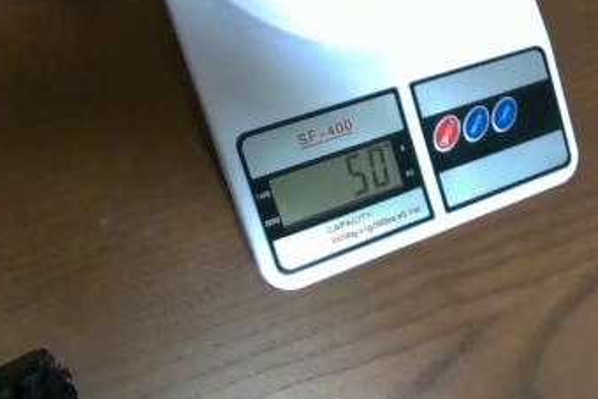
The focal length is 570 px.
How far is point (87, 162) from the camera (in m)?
0.21
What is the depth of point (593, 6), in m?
0.29
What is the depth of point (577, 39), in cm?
28.2
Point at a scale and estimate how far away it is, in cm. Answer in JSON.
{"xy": [379, 83], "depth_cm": 22.5}
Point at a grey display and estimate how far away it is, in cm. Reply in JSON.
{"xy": [352, 176], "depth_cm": 22.2}
